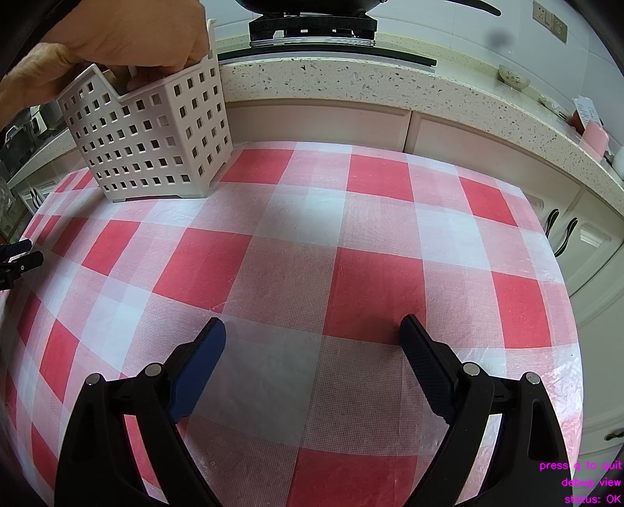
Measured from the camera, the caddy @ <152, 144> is 138 mm away.
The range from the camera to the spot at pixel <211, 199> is 183 mm.
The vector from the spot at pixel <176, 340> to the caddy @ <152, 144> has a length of 143 mm.
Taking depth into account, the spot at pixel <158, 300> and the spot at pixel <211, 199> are 94 mm apart.
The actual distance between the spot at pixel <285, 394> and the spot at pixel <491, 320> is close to 128 mm.
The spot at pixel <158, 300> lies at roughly 129 mm from the camera.
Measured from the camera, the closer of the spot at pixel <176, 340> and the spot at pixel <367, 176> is the spot at pixel <176, 340>.
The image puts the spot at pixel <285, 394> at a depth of 100 mm.
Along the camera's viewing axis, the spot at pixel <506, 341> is 106 mm out.
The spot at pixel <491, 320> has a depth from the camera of 116 mm.
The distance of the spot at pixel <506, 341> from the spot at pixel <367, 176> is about 168 mm.
